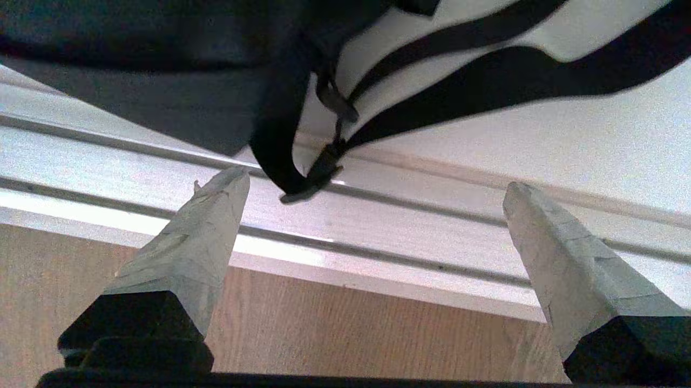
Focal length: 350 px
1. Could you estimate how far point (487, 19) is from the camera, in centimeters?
Approximately 21.1 centimeters
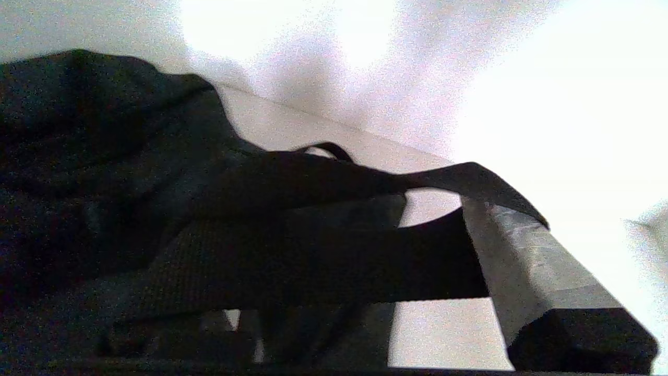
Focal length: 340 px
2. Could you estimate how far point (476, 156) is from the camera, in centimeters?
Approximately 49.0 centimeters
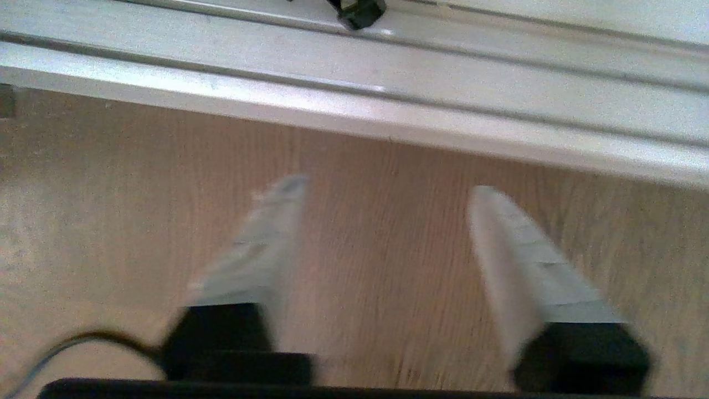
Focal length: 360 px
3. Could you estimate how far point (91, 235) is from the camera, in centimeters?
Approximately 36.8 centimeters
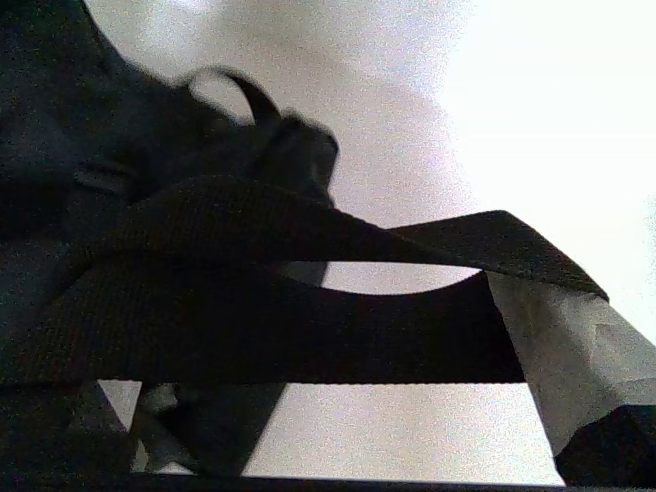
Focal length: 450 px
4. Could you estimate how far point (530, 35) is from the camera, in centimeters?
Approximately 42.8 centimeters
